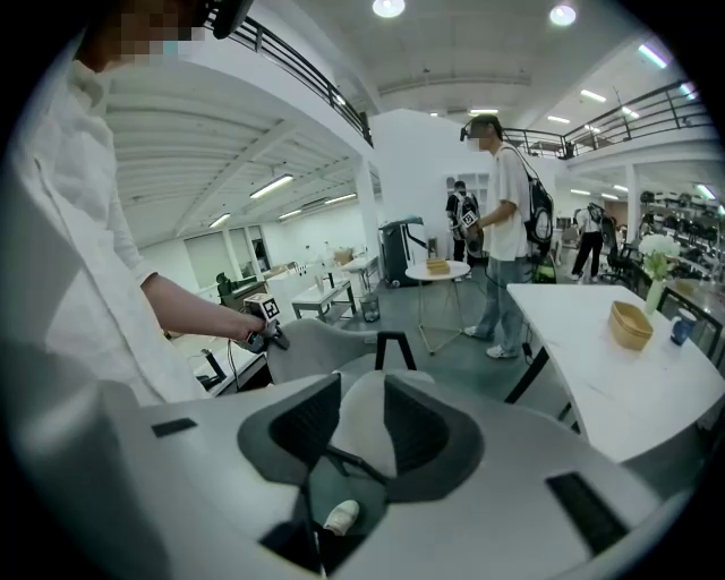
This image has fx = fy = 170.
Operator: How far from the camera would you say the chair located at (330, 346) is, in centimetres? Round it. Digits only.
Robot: 67
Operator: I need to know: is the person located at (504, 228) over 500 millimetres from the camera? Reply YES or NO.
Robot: YES.
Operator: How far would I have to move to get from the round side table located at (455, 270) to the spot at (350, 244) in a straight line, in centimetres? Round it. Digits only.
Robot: 469
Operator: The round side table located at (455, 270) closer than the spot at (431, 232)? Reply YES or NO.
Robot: YES.
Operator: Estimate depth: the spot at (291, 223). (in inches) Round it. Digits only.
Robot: 199
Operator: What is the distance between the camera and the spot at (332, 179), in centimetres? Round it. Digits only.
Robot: 400
